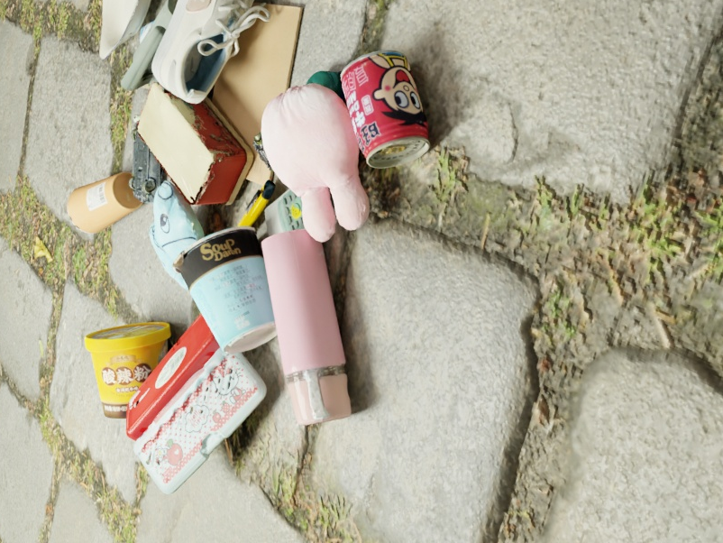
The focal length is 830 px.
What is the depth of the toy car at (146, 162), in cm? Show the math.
Endpoints: (138, 121), (134, 196)
Real size ≈ 10.8 cm
Size in pixels = √((138 - 134)² + (196 - 121)²) = 75 px
Distance = focal length × real size / size in pixels = 830 × 10.8 / 75 = 119.5 cm
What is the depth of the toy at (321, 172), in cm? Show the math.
Endpoints: (287, 89), (332, 237)
Real size ≈ 15.7 cm
Size in pixels = √((332 - 287)² + (237 - 89)²) = 155 px
Distance = focal length × real size / size in pixels = 830 × 15.7 / 155 = 84.1 cm
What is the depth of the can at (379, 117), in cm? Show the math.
Endpoints: (368, 53), (402, 164)
Real size ≈ 11.0 cm
Size in pixels = √((402 - 368)² + (164 - 53)²) = 116 px
Distance = focal length × real size / size in pixels = 830 × 11.0 / 116 = 78.7 cm
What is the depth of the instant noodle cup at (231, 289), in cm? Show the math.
Endpoints: (210, 234), (258, 346)
Real size ≈ 14.2 cm
Size in pixels = √((258 - 210)² + (346 - 234)²) = 122 px
Distance = focal length × real size / size in pixels = 830 × 14.2 / 122 = 96.6 cm
